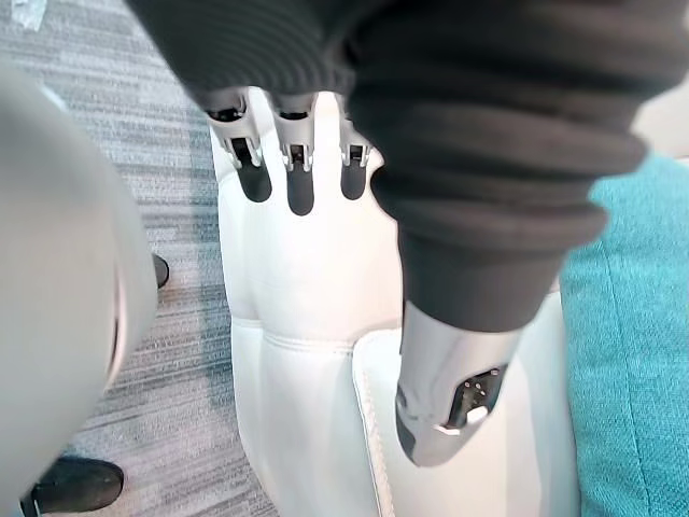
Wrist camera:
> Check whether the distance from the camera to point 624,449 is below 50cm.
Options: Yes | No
Yes
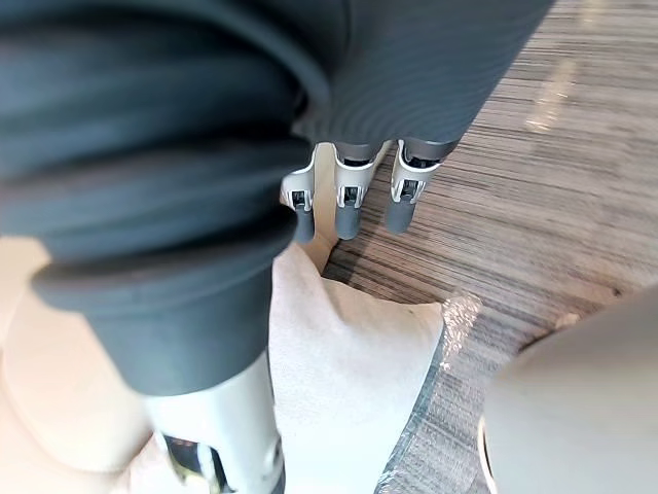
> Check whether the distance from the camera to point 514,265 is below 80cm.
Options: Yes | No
Yes
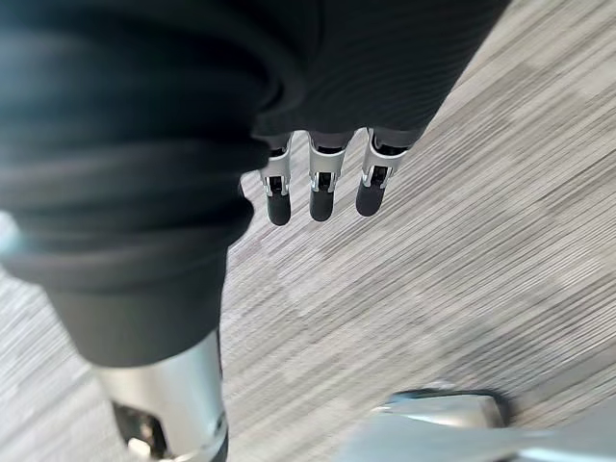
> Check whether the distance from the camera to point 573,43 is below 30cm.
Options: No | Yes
No
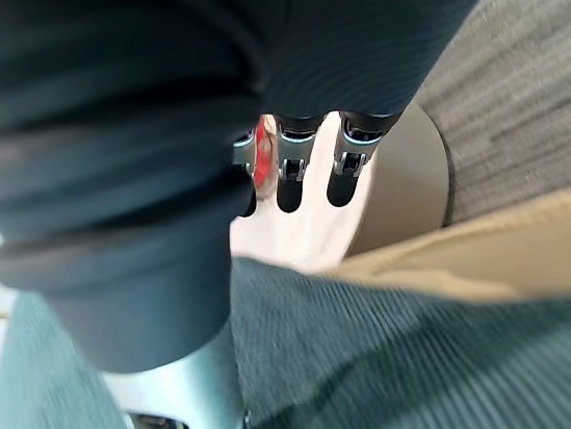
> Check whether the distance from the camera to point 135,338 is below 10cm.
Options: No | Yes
Yes
